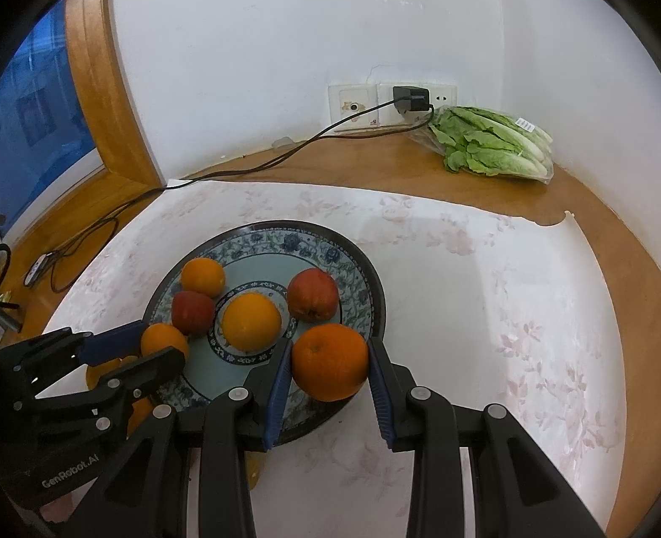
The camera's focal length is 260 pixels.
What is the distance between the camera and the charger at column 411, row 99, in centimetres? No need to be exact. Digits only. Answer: 34
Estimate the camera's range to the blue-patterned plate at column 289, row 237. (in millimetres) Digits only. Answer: 213
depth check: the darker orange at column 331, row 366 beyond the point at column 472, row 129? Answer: No
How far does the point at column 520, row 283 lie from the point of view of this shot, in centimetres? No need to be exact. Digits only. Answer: 17
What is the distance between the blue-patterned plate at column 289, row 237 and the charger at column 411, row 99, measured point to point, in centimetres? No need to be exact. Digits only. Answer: 33
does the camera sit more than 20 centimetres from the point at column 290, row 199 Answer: Yes
